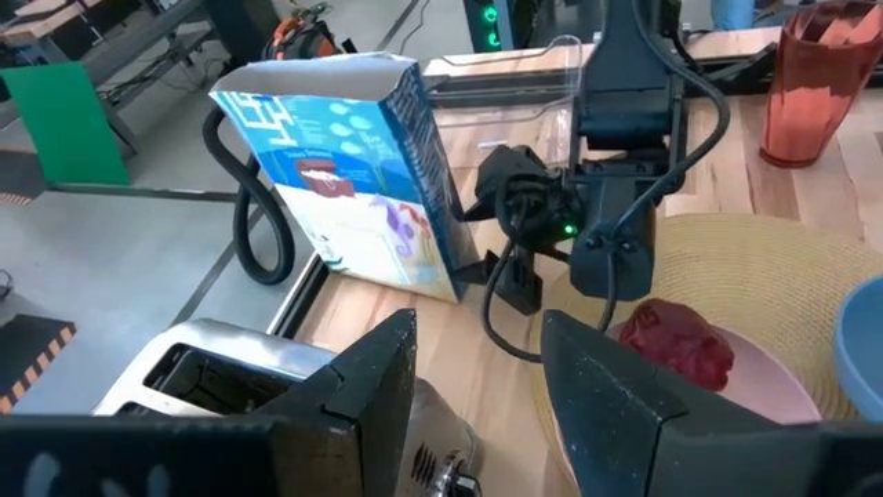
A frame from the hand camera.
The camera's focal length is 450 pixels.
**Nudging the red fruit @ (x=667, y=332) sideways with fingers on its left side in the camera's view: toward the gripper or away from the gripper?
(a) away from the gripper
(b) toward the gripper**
(a)

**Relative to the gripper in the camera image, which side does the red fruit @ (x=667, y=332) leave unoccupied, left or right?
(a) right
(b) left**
(b)

